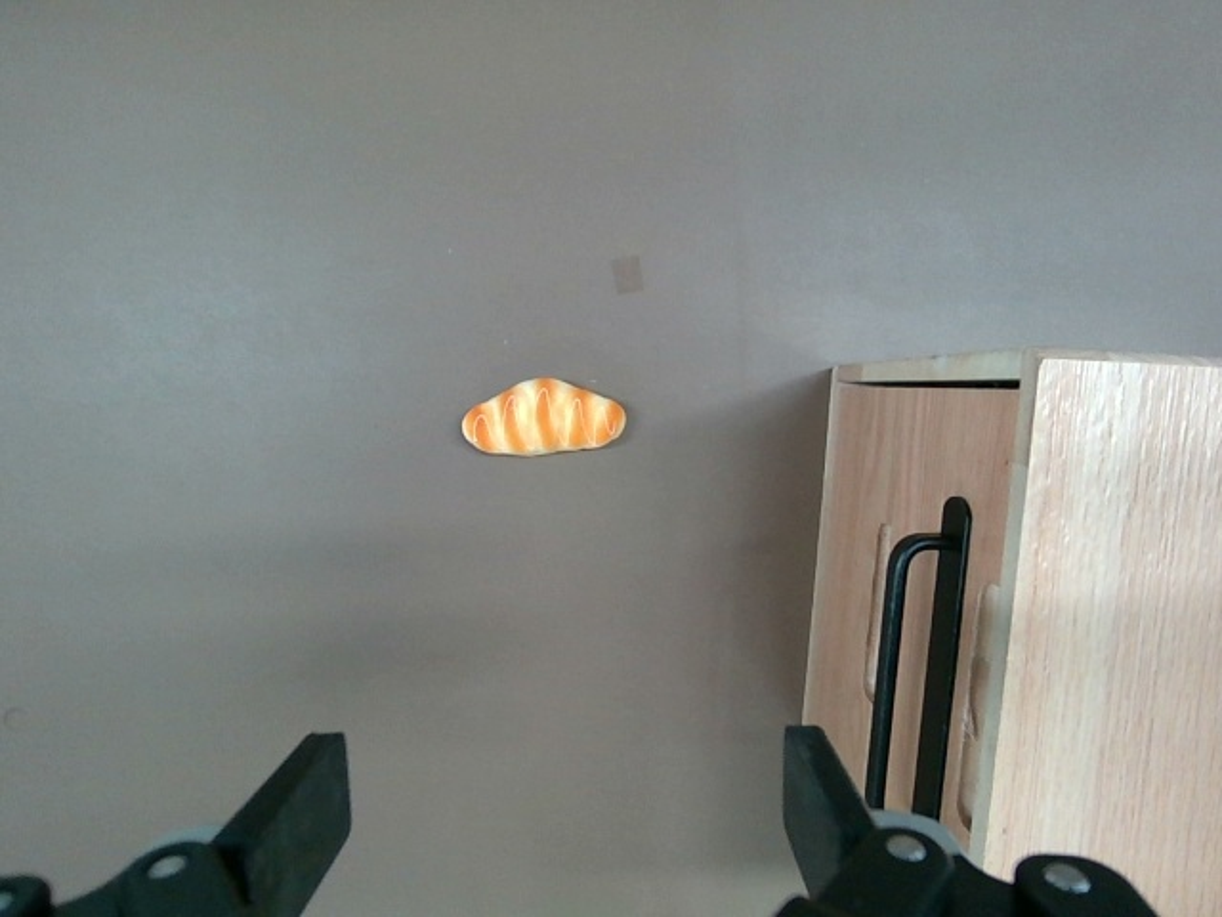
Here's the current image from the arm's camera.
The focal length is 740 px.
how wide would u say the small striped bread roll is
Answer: 63 millimetres
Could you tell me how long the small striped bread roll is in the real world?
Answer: 135 millimetres
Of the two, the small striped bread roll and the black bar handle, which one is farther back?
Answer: the small striped bread roll
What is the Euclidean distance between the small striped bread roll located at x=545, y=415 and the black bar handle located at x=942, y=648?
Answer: 344 millimetres
